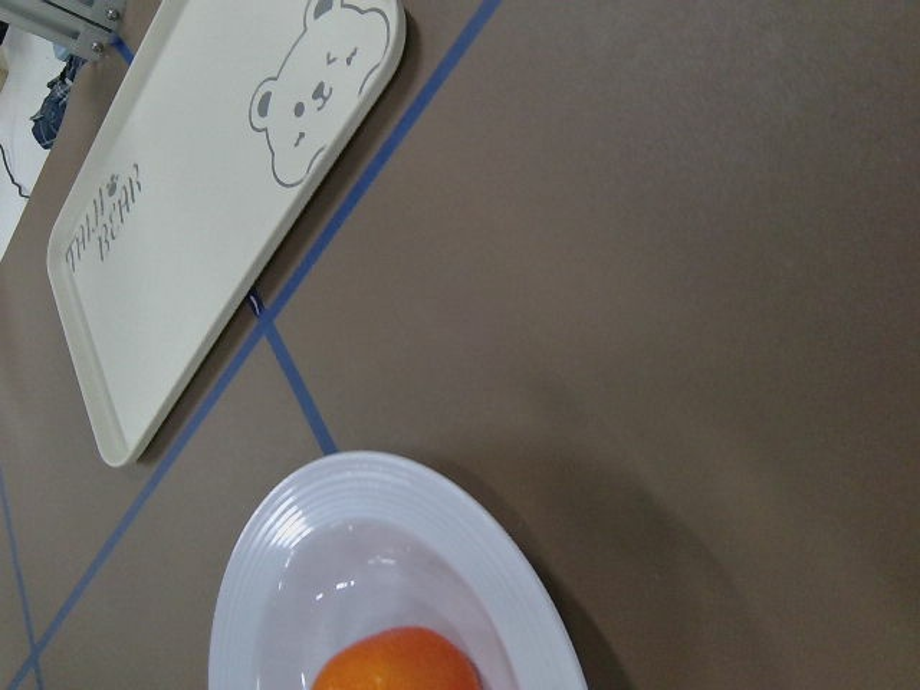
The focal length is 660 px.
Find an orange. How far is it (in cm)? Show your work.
Location: (400, 657)
Endpoints: (332, 658), (467, 658)
Apparent span = 467 - 332 = 135 px
Actual span ≈ 5.4 cm
Distance from the camera = focal length · actual span / apparent span = 660 · 5.4 / 135 = 26.4 cm
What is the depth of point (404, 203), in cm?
34.0
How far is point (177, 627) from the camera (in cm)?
43.1
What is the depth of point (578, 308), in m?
0.272
